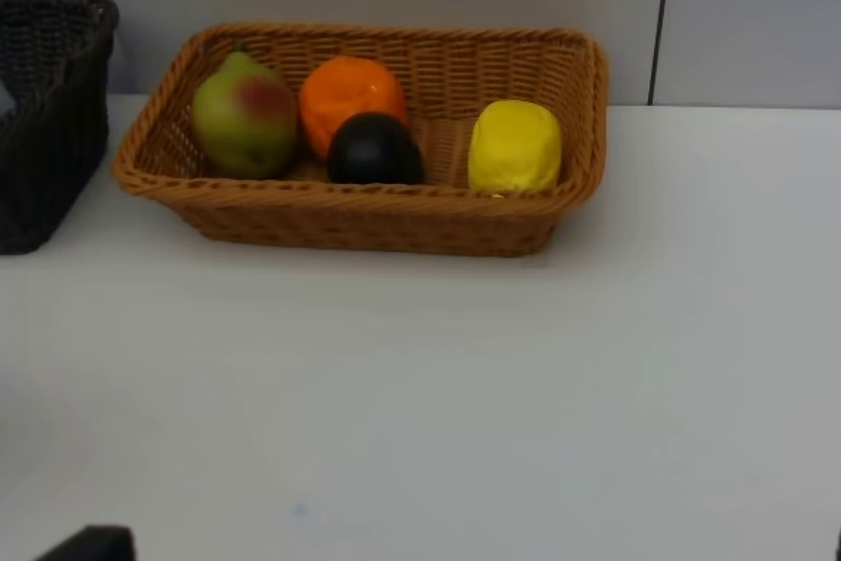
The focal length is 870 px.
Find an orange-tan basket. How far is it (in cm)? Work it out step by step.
Position in the image: (364, 225)
Endpoints: (126, 134), (605, 144)
Size in pixels = sqrt((605 - 126)^2 + (144 - 134)^2) = 479 px
Real size: about 29.1 cm
Depth = focal length * real size / size in pixels = 870 * 29.1 / 479 = 52.9 cm
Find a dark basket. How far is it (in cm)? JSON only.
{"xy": [51, 122], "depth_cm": 54.0}
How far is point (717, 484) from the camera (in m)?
0.432
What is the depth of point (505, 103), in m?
0.541
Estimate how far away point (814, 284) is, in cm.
52.3
